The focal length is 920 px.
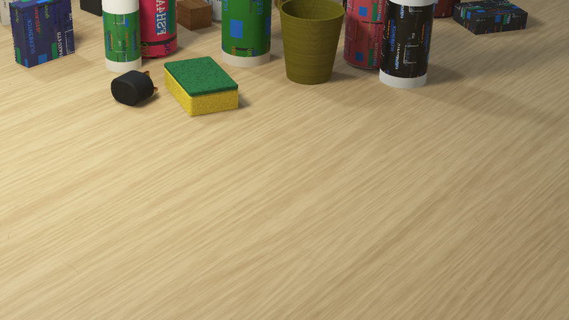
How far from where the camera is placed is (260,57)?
1245mm

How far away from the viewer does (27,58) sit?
120.9 cm

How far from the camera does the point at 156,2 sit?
1.214 m

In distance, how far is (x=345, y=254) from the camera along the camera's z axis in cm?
86.9

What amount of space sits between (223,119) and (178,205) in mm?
200

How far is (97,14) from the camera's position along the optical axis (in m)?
1.391

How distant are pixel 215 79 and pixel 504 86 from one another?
0.385 metres

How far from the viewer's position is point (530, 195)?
0.976 metres

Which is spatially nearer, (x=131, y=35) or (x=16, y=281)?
(x=16, y=281)

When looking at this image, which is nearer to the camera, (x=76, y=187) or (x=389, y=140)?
(x=76, y=187)

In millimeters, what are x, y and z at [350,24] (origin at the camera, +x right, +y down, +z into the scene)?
(89, -181, 1233)

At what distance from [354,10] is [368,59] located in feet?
0.225

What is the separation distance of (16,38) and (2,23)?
15.0 centimetres

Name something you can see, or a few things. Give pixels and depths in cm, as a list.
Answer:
- box [41, 30]: 121.1 cm
- plug [133, 87]: 111.0 cm
- sponge [200, 86]: 110.9 cm
- block [194, 14]: 134.3 cm

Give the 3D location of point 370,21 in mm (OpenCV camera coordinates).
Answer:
(113, -181, 1213)

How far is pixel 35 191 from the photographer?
37.33 inches

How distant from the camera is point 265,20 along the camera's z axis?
1.224 m

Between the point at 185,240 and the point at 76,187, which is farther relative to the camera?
the point at 76,187
